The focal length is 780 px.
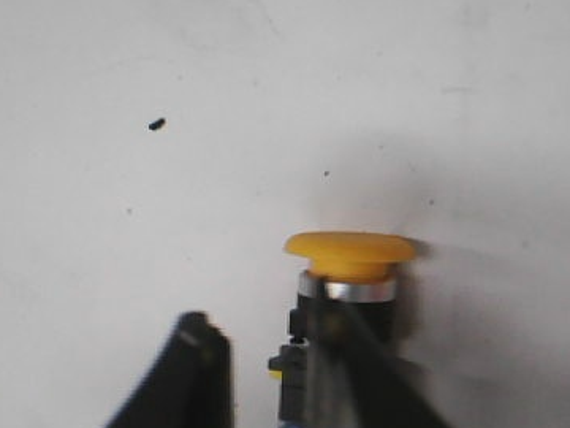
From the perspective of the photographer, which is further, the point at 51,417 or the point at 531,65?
the point at 51,417

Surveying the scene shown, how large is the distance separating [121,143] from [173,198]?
27mm

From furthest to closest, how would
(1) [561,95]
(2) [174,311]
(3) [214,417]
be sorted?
1. (2) [174,311]
2. (1) [561,95]
3. (3) [214,417]

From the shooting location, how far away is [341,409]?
3.41 inches

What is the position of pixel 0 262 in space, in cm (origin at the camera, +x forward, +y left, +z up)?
(27.4, 10.0, -1.7)

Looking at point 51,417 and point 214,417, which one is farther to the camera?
point 51,417

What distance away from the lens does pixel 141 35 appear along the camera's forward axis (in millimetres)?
265

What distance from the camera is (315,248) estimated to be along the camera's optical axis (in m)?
0.229

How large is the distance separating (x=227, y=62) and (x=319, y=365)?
6.97 inches

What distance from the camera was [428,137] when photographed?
24.9 cm

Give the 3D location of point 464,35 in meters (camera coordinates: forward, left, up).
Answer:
(0.247, -0.057, 0.057)

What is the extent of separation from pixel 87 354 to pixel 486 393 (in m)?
0.131

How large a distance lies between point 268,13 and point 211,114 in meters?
0.039

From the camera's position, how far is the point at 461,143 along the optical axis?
24.7cm

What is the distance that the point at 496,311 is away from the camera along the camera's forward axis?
246 mm

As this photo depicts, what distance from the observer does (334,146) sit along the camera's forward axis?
10.01 inches

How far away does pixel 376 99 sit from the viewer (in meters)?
0.252

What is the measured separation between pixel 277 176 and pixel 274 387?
0.224 ft

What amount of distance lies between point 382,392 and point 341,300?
0.448ft

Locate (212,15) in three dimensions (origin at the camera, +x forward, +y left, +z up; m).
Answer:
(0.261, 0.025, 0.068)

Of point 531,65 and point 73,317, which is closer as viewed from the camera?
point 531,65

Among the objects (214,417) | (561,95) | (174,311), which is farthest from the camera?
(174,311)

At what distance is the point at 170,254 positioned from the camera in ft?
0.865
